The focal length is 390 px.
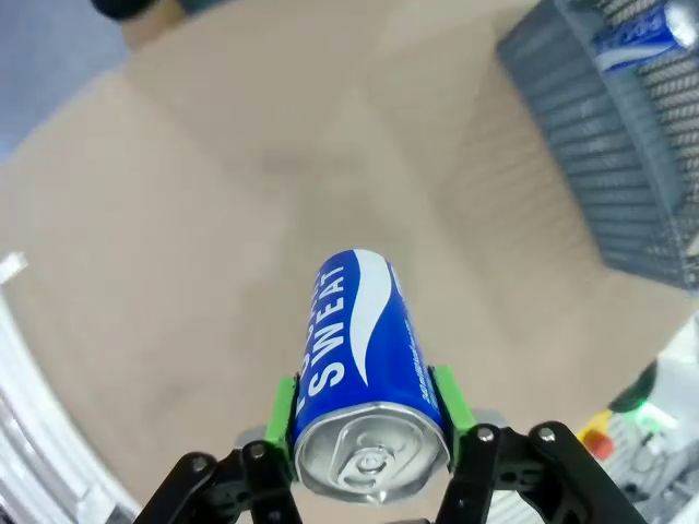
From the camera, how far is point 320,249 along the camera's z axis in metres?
0.33

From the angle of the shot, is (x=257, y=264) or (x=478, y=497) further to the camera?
(x=257, y=264)

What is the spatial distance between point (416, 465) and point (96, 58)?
1.55 m

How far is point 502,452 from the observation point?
9.8 cm

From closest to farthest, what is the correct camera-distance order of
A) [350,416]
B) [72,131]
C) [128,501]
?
[350,416], [72,131], [128,501]

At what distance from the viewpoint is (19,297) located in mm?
289

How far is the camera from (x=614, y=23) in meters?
0.32

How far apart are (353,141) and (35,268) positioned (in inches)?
12.75

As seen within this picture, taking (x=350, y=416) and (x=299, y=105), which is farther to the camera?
(x=299, y=105)

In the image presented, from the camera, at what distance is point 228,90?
11.81 inches

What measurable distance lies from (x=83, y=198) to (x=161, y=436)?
0.23 meters

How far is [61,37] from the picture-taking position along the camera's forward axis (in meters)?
0.96

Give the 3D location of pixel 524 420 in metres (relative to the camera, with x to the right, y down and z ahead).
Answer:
(0.180, 0.149, 0.382)

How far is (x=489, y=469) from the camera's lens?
0.286 ft

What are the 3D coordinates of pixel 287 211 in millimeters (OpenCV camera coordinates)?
(-58, -59, 321)

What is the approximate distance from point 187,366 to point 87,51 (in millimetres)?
1387

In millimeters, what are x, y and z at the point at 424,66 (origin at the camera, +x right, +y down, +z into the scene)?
(61, -198, 322)

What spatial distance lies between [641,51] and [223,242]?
1.427ft

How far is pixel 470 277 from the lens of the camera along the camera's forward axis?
0.35 m

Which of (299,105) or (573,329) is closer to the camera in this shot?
(299,105)

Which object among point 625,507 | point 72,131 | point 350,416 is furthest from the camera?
point 72,131

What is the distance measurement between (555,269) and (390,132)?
211 mm

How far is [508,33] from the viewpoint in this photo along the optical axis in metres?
0.33
